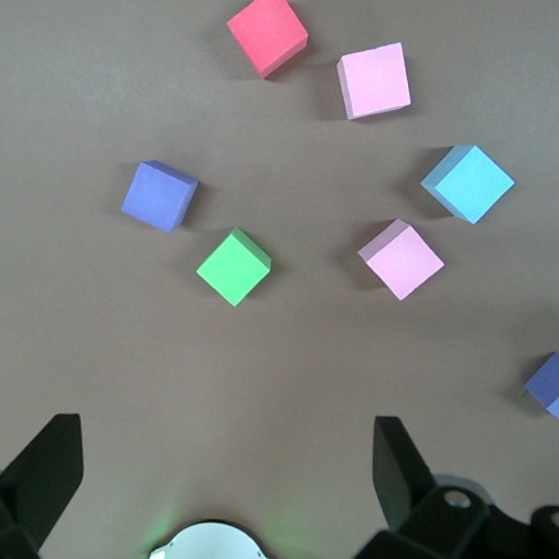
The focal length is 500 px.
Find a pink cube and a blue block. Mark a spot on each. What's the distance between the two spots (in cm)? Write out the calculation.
Pink cube: at (372, 76), depth ≈ 50.7 cm
Blue block: at (161, 191), depth ≈ 54.4 cm
Gap in the image plane ≈ 25.1 cm
Depth gap = 54.4 - 50.7 = 3.7 cm
Distance = sqrt(gap in the image plane^2 + depth gap^2) = sqrt(25.1^2 + 3.7^2) = 25.4 cm
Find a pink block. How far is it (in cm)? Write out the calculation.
Pixel: (267, 28)
Edges: (250, 3), (287, 59)
Apparent span = sqrt((287 - 250)^2 + (59 - 3)^2) = 67 px
Physical span ≈ 6.5 cm
Distance from the camera = focal length * physical span / apparent span = 500 * 6.5 / 67 = 48.5 cm
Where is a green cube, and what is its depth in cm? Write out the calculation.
Pixel: (233, 270)
Edges: (216, 249), (255, 285)
Apparent span = sqrt((255 - 216)^2 + (285 - 249)^2) = 53 px
Physical span ≈ 5.9 cm
Distance from the camera = focal length * physical span / apparent span = 500 * 5.9 / 53 = 55.7 cm
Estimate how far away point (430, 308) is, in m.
0.620
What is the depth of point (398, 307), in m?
0.622
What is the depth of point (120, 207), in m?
0.612
